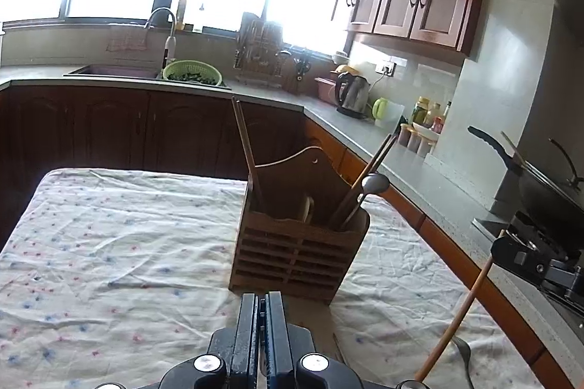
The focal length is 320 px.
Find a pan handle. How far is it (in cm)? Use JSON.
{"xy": [490, 140], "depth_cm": 68.2}
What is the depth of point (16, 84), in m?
1.059
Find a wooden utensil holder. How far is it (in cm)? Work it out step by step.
Pixel: (286, 254)
Edge pixels: (291, 294), (318, 147)
Span in pixels = √((318 − 291)² + (294 − 147)²) = 149 px
Real span ≈ 19.1 cm
Depth = focal length × real span / span in pixels = 320 × 19.1 / 149 = 41.0 cm
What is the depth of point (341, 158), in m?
1.144
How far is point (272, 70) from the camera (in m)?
1.706
